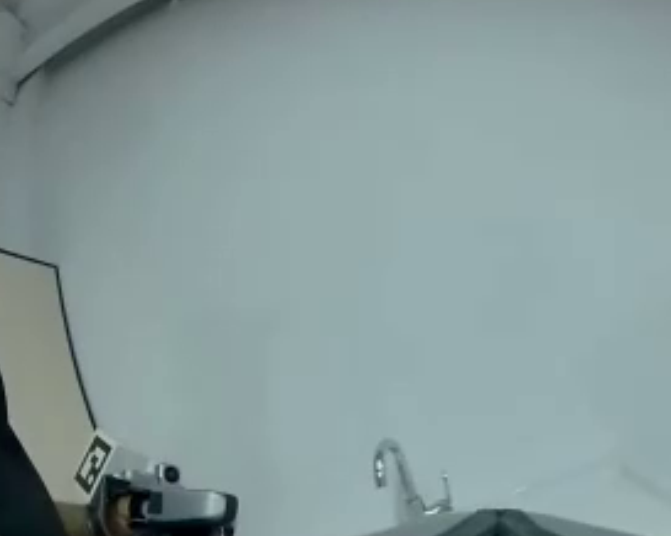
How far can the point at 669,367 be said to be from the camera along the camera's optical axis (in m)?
0.633

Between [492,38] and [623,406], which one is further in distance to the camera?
[492,38]

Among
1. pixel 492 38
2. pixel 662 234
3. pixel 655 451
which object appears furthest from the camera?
pixel 492 38

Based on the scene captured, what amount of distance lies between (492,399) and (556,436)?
184 mm

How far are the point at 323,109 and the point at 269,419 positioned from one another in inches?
33.51

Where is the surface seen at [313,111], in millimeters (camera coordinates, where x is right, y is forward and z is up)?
(-82, 1127, 450)

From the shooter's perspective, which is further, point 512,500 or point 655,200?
point 655,200

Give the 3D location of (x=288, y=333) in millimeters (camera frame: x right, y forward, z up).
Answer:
(-119, 969, -158)

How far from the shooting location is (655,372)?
2.116 feet

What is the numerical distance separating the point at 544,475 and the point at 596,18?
1478 mm

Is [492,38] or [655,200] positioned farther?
[492,38]

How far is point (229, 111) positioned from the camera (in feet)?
4.008

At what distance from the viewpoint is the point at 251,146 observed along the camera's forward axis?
45.50 inches

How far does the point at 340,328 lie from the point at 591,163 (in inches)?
31.59

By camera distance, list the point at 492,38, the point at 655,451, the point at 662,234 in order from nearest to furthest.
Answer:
1. the point at 655,451
2. the point at 662,234
3. the point at 492,38

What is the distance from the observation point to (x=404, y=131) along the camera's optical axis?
3.356ft

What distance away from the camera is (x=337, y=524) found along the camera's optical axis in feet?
2.671

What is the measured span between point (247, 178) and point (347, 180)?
0.298m

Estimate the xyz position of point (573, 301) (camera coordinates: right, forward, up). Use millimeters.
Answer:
(561, 764, -68)

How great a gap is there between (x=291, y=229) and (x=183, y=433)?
0.606 metres

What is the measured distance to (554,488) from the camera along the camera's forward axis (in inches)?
26.07

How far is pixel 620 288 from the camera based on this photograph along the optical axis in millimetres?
731

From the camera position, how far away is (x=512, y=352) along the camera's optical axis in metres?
0.782
